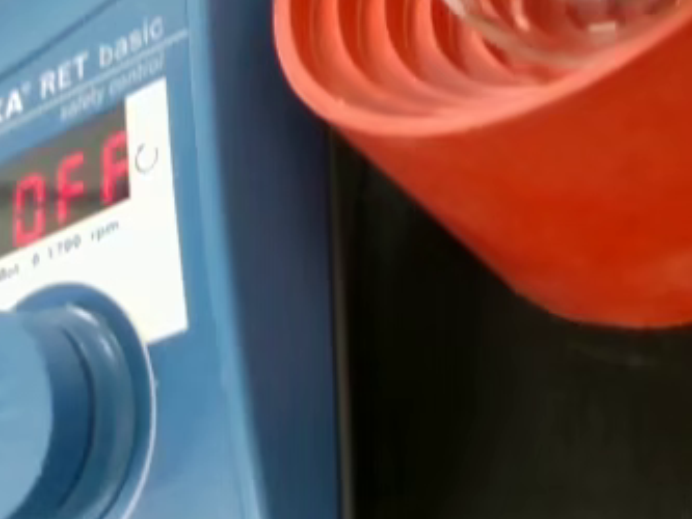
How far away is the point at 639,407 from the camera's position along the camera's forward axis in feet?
0.546

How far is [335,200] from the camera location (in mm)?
193

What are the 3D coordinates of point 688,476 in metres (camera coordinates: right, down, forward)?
(0.043, 0.027, 0.156)

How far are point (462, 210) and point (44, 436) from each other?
0.062 meters

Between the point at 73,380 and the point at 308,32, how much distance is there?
0.193 ft

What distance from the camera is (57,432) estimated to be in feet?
0.556

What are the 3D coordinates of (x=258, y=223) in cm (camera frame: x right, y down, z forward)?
(-1.2, -0.5, 17.8)

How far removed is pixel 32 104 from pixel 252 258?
54mm

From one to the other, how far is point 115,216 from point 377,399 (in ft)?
0.160

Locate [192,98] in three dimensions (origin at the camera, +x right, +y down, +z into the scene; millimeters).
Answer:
(-22, -23, 182)

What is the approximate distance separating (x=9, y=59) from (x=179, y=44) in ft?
0.131

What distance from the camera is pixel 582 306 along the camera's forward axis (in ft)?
0.576

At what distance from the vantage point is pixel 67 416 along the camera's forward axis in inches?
6.74

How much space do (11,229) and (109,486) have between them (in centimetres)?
4.9

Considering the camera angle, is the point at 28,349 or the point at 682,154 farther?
the point at 28,349

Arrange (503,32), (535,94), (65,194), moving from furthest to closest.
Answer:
(65,194) > (503,32) > (535,94)

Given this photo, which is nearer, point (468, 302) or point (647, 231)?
point (647, 231)

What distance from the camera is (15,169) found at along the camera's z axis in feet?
0.672

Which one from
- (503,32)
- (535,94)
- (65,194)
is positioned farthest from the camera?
(65,194)

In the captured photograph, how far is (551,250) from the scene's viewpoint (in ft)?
0.536

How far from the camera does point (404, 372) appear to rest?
197 mm

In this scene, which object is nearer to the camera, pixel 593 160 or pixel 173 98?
pixel 593 160

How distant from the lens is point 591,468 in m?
0.166
